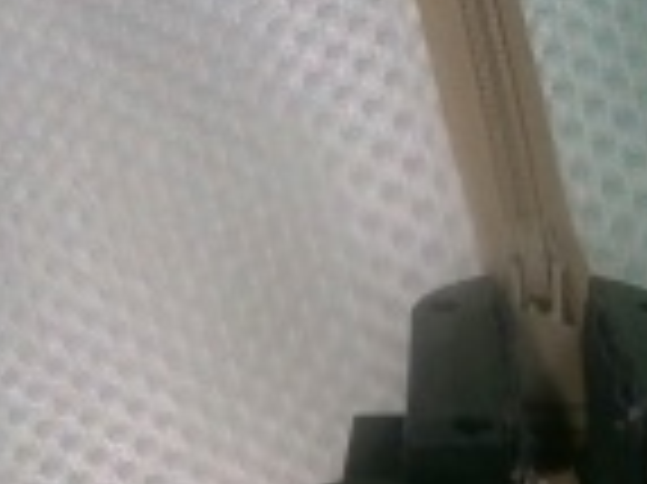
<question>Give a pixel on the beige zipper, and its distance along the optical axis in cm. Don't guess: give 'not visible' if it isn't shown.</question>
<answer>(481, 52), 12 centimetres</answer>
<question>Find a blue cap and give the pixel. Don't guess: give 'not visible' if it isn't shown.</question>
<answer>not visible</answer>
